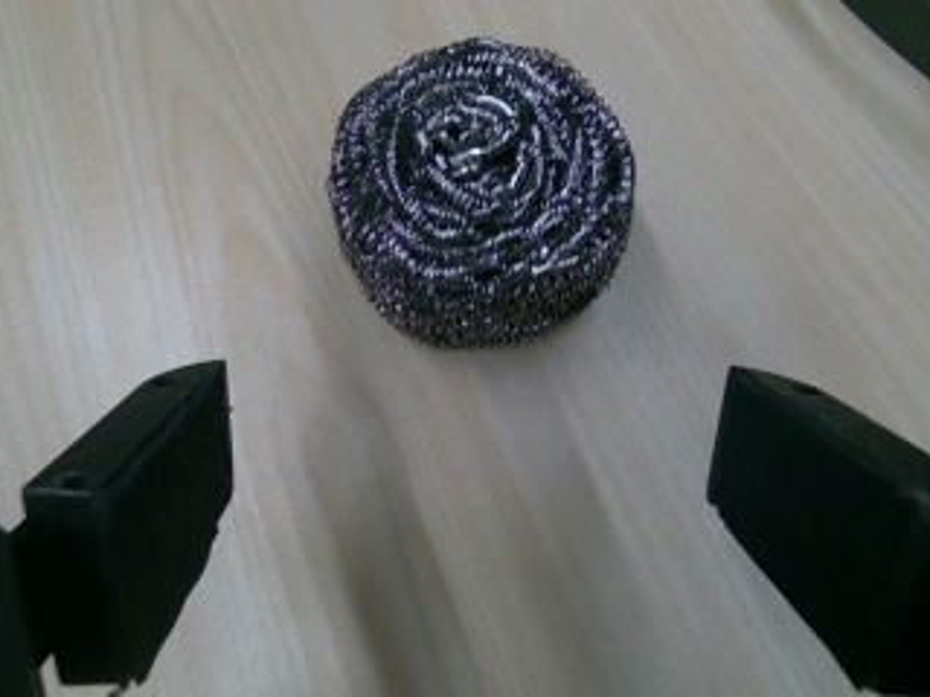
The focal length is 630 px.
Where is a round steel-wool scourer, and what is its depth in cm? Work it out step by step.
Location: (483, 172)
Edge pixels: (340, 236), (629, 149)
Apparent size = sqrt((629 - 340)^2 + (236 - 149)^2) = 302 px
True size: about 5.5 cm
Distance = focal length * true size / apparent size = 630 * 5.5 / 302 = 11.5 cm
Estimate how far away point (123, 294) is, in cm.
14.9
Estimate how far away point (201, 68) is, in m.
0.164
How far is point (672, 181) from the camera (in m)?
0.152
